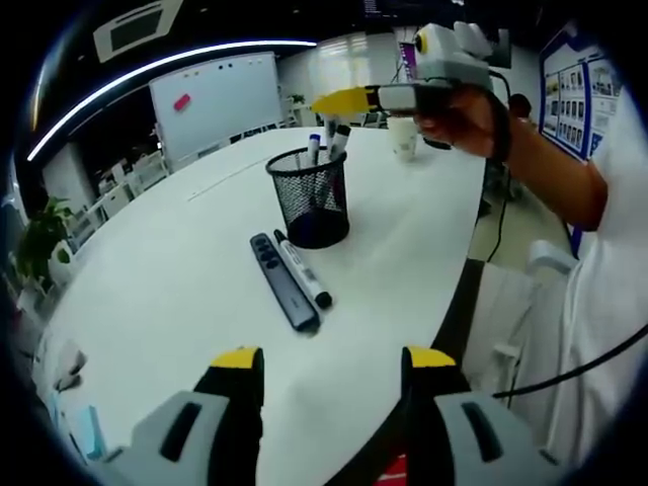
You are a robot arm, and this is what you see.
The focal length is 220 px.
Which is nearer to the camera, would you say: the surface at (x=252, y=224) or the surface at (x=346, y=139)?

surface at (x=346, y=139)

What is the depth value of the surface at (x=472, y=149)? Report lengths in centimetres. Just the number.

18.4

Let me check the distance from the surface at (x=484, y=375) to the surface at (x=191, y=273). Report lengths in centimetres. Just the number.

42.6

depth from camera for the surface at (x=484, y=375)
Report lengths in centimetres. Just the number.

19.6

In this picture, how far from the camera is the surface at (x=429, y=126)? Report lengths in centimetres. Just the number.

17.7

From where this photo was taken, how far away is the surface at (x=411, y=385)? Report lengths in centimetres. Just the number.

7.1

